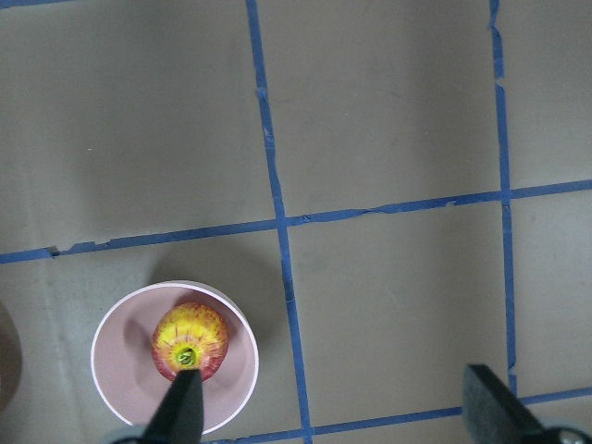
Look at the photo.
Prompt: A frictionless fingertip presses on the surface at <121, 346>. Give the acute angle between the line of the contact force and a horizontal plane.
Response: 30°

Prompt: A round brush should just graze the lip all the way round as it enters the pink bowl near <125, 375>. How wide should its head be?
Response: 5.7 in

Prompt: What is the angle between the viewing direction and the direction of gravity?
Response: 10°

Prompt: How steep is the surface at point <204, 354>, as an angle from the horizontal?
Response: 13°

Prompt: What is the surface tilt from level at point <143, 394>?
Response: 74°

